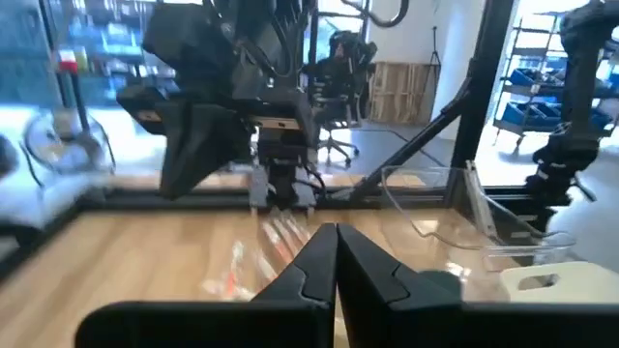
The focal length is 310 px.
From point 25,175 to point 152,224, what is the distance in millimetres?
3166

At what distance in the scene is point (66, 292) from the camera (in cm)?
38.3

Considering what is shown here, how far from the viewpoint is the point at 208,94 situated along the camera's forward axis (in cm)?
25.4

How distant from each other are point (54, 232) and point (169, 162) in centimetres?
39.9

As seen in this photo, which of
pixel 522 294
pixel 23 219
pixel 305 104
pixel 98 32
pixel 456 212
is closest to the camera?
pixel 305 104

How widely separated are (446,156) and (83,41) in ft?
14.830

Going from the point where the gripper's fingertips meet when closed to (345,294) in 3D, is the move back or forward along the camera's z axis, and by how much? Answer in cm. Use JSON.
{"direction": "back", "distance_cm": 2.2}

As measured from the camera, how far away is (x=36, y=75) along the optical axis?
3.840 m

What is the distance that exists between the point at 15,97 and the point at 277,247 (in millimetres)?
5126

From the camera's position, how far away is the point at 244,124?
0.257m

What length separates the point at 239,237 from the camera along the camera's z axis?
520 millimetres

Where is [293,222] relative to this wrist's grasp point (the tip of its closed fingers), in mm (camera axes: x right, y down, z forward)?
(-43, 65, 462)

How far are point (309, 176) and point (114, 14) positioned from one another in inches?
163.84

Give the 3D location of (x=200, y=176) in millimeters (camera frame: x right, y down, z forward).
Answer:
(-88, 0, 249)

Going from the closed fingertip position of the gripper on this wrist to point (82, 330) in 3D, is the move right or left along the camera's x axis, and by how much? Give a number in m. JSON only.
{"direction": "left", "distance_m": 0.036}

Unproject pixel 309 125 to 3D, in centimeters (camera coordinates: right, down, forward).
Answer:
(-0.1, -4.1, 24.7)

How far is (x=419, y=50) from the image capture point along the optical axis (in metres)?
4.310

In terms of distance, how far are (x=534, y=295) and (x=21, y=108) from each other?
17.785ft

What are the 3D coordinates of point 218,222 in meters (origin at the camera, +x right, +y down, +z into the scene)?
(-0.167, 0.082, 0.560)

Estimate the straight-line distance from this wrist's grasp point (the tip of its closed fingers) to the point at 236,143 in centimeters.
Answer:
17.5

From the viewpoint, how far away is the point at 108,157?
3029 mm

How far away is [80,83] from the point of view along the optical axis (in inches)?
149.18

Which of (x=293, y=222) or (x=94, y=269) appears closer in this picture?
(x=94, y=269)

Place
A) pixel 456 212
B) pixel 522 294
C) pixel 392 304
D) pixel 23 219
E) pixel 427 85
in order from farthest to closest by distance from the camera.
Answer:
pixel 427 85 > pixel 456 212 > pixel 23 219 > pixel 522 294 > pixel 392 304

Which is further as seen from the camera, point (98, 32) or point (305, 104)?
point (98, 32)

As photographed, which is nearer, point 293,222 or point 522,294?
point 522,294

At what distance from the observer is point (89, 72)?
12.032ft
